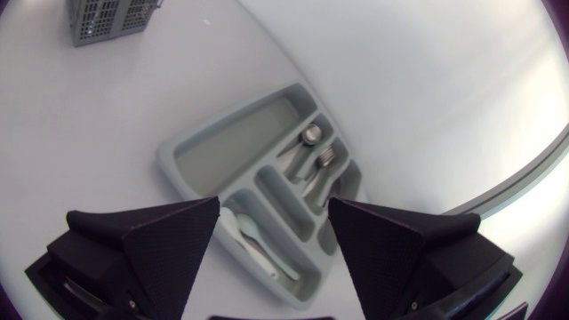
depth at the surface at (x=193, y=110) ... 27.6 cm
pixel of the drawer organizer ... (x=209, y=146)
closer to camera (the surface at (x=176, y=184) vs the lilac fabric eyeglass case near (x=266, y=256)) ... Not in frame
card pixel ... Card not found
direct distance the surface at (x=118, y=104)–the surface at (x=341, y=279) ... 48.3 cm
